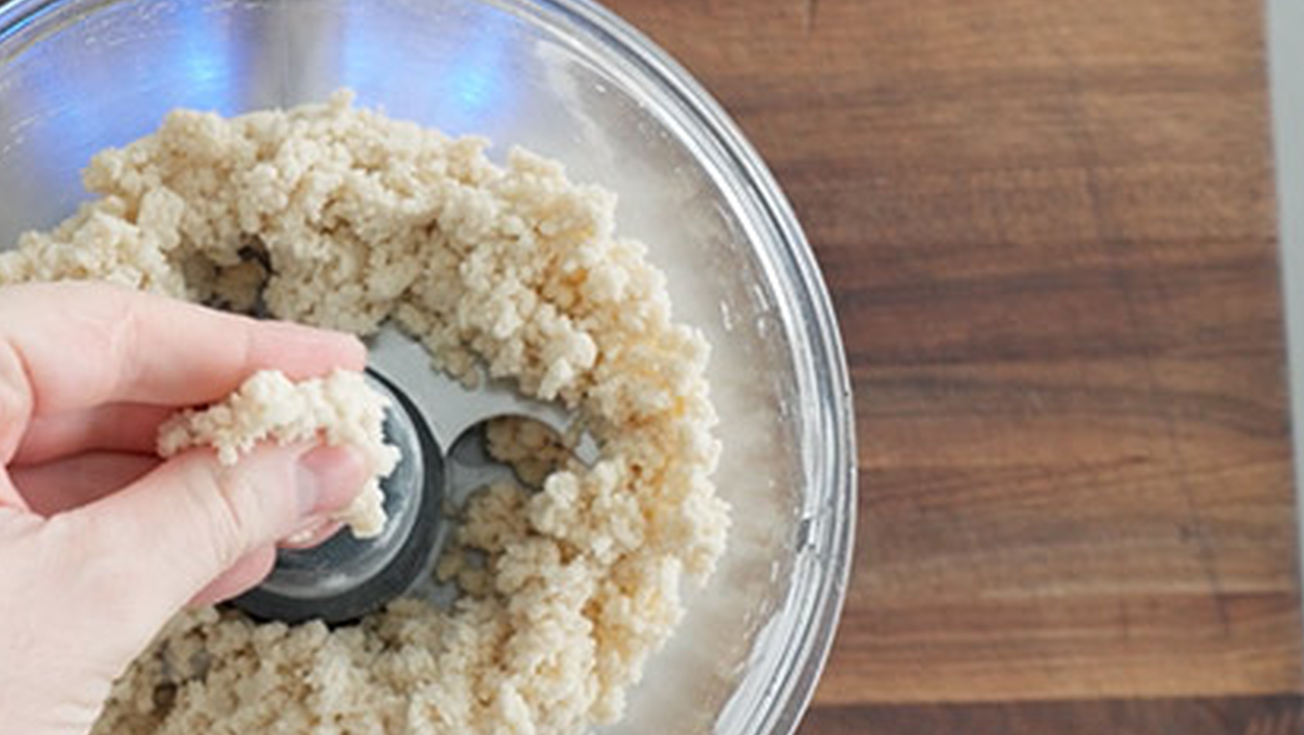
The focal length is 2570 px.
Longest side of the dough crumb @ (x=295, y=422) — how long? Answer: It measures roughly 1.7 inches.
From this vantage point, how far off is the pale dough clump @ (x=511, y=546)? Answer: Looks like 22.0 inches.
